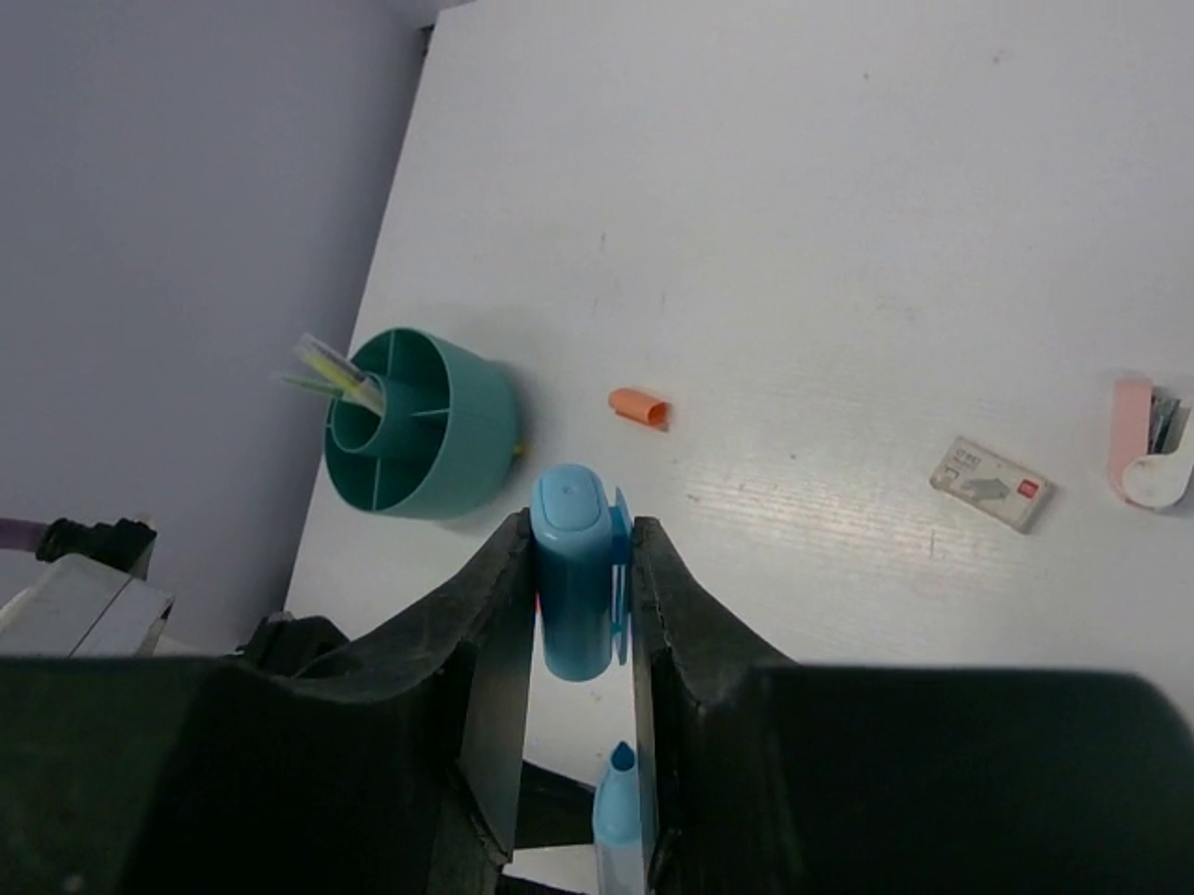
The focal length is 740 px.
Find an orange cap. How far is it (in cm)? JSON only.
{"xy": [638, 403], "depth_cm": 53.4}
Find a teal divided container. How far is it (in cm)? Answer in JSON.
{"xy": [422, 422], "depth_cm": 55.8}
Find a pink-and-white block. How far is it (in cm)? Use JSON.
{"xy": [1138, 437], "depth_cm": 36.0}
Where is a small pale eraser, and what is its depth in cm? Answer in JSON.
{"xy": [991, 483], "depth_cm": 40.0}
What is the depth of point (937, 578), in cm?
42.0
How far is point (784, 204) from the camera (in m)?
0.52
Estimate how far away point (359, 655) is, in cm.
7.9
